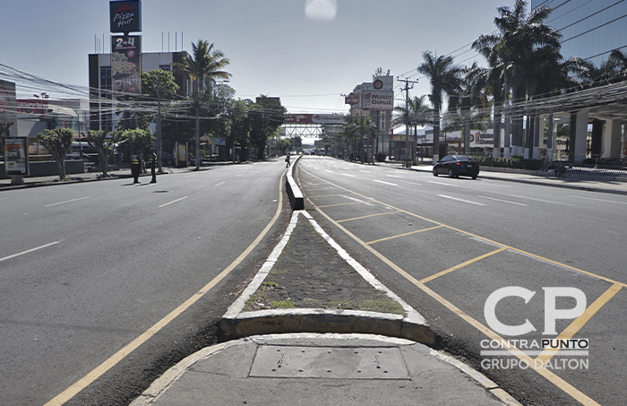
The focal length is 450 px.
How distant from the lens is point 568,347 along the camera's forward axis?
4176 mm

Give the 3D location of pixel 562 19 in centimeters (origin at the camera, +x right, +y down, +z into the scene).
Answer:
(2800, -2061, 5050)

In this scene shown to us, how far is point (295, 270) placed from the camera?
6660 mm

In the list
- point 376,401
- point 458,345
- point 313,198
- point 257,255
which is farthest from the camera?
point 313,198

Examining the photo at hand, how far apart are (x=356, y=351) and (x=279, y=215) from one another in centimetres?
911

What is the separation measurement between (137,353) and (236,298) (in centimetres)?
161

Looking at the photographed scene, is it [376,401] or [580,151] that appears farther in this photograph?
[580,151]

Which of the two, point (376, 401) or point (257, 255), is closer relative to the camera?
point (376, 401)

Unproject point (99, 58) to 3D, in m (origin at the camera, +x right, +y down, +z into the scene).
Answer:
(-36.00, -24.30, 75.81)

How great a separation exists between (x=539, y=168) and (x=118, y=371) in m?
40.7

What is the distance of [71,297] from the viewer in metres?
5.56

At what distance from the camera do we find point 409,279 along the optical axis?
6461mm

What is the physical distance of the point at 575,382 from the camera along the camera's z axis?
3559 millimetres

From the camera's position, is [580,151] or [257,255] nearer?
[257,255]

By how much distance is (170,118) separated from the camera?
5591 cm

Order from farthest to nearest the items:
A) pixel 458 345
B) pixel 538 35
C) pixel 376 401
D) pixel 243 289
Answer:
pixel 538 35 > pixel 243 289 > pixel 458 345 > pixel 376 401

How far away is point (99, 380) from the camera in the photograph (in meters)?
3.56

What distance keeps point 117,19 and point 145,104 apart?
17.7m

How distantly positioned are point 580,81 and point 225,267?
4837cm

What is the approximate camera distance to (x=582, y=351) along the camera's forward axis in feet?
13.4

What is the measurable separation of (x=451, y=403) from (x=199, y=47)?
57.0m

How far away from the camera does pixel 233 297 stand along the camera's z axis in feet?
18.4

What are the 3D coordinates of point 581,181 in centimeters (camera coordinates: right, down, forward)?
(1737, -139, 2912)
